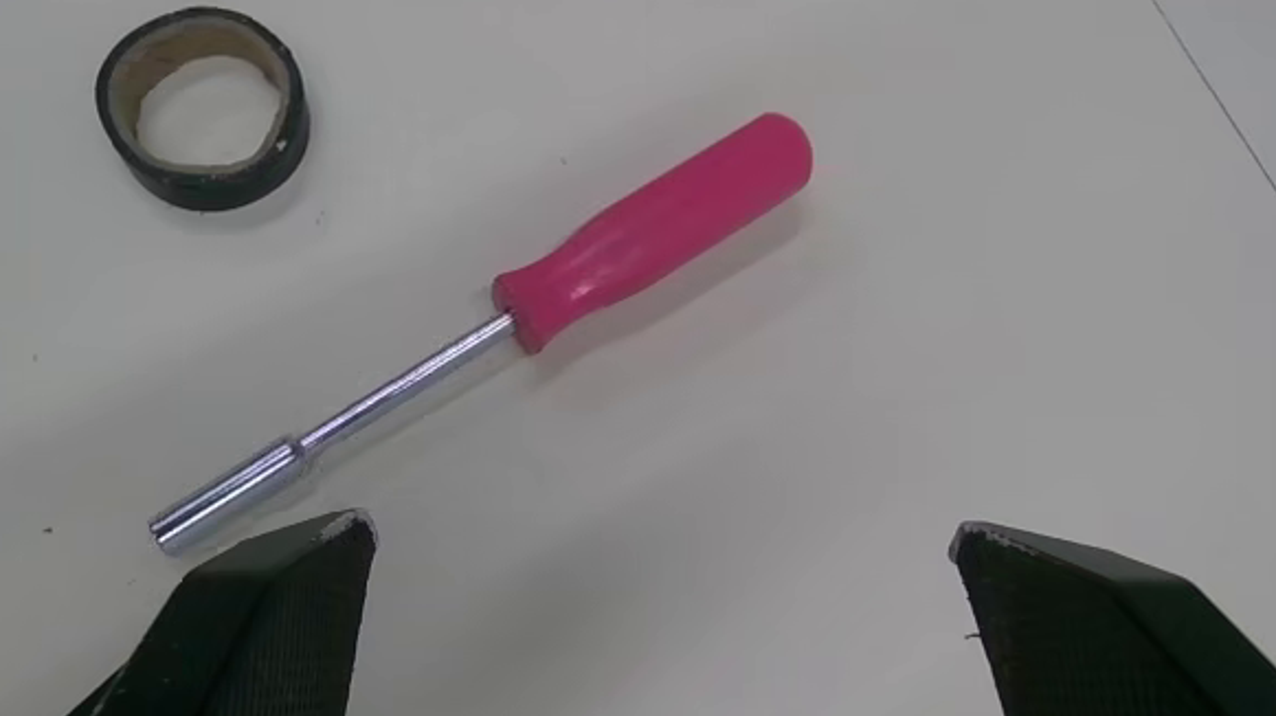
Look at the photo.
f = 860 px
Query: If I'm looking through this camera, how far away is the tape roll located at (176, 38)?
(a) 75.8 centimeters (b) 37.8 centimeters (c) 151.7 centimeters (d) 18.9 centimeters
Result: (d) 18.9 centimeters
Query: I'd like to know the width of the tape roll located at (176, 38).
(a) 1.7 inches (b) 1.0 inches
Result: (a) 1.7 inches
